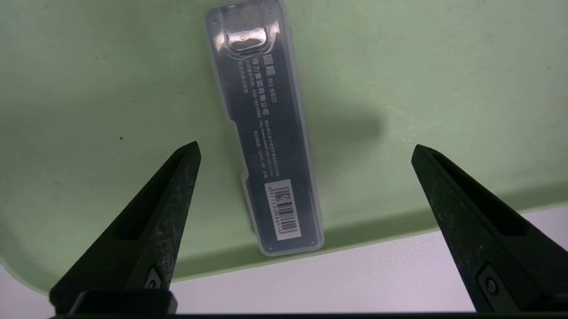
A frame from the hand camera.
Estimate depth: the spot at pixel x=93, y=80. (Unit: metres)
The spot at pixel x=93, y=80 sits about 0.137 m away.
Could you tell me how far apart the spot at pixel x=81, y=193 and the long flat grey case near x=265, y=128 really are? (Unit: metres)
approx 0.113 m
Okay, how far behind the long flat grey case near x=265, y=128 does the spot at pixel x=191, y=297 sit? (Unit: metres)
Estimated 0.057 m.
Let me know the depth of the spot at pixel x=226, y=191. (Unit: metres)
The spot at pixel x=226, y=191 sits about 0.159 m away.
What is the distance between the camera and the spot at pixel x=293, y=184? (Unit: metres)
It's 0.141 m away.
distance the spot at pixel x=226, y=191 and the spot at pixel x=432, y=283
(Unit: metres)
roughly 0.146 m
